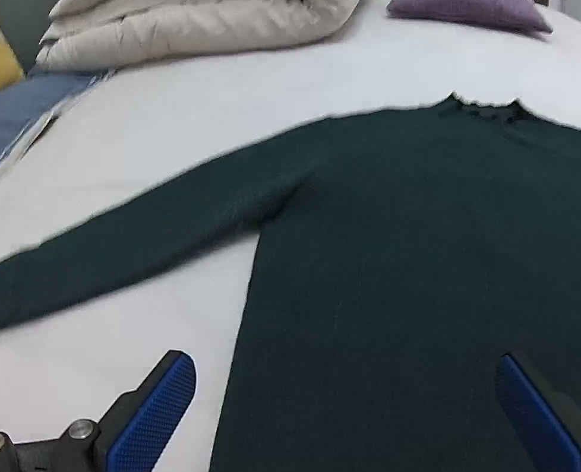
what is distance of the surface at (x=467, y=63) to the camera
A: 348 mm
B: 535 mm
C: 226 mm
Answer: B: 535 mm
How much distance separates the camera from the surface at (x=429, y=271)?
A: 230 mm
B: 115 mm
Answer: A: 230 mm
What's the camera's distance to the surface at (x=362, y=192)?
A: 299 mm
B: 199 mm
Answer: A: 299 mm
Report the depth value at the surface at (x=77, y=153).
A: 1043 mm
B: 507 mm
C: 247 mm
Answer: B: 507 mm
